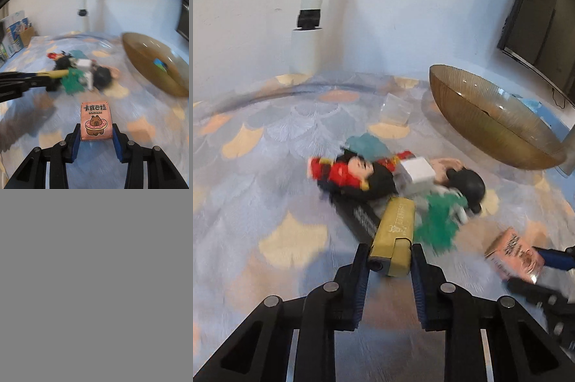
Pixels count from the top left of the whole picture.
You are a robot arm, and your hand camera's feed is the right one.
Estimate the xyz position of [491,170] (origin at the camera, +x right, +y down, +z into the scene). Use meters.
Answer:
(0.147, -0.030, 0.244)

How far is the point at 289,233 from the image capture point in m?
0.140

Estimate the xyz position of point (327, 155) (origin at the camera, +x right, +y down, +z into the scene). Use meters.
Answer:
(-0.058, -0.036, 0.195)

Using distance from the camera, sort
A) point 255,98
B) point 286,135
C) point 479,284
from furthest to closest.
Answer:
point 255,98, point 286,135, point 479,284

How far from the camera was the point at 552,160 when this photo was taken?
0.599 ft

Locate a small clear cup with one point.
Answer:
(396, 110)

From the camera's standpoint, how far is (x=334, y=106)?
0.233 metres

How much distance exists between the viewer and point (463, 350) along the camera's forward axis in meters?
0.042

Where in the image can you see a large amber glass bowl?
(497, 118)

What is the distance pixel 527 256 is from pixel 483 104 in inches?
13.25

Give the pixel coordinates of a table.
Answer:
[213, 183]

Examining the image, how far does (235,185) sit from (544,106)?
0.762 m

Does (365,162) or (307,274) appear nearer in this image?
(307,274)

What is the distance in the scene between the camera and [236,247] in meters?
0.120

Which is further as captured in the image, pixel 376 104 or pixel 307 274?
pixel 376 104

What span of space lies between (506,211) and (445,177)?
3.54 inches

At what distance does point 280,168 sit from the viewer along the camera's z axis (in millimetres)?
171

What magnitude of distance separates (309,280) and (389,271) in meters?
0.059

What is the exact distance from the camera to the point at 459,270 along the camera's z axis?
14.8 centimetres

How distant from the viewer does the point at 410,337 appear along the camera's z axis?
108 mm

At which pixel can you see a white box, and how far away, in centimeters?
(420, 170), 17.6 centimeters

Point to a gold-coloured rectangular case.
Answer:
(396, 232)
